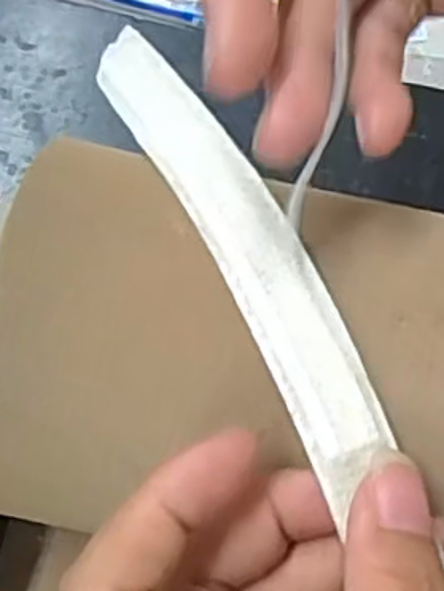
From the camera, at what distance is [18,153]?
0.336m

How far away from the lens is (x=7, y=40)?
1.135ft

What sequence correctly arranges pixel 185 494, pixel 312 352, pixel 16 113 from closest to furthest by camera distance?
1. pixel 185 494
2. pixel 312 352
3. pixel 16 113

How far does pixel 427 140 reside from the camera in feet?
1.124

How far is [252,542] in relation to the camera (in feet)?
0.609

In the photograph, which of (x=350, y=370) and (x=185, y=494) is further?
(x=350, y=370)

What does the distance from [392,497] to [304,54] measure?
3.42 inches

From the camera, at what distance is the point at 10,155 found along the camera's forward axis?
0.335m

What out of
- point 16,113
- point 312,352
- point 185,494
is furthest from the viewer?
point 16,113

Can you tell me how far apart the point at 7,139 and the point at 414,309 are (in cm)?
19.7

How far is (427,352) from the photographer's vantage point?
0.638 feet

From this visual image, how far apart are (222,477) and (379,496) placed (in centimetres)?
3.1

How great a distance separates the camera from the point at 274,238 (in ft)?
0.647

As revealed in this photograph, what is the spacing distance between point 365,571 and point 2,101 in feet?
0.794

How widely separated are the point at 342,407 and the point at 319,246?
37 mm

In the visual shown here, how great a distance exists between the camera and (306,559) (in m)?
0.193

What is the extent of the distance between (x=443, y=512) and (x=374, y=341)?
1.51 inches

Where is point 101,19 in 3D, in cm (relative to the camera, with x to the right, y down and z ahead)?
(-4.9, -11.1, 35.2)

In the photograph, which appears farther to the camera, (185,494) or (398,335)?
(398,335)

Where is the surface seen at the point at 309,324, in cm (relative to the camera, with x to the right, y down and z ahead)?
(1.8, 0.6, 19.1)

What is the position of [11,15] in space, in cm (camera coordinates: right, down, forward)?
(-8.4, -11.3, 34.8)

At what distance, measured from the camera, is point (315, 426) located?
0.614 feet
